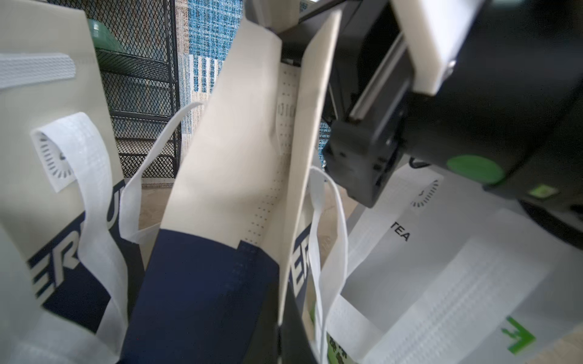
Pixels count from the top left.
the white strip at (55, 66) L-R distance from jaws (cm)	10 to the left
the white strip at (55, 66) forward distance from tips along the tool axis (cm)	3
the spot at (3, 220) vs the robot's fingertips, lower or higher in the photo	higher
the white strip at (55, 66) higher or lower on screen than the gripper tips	higher
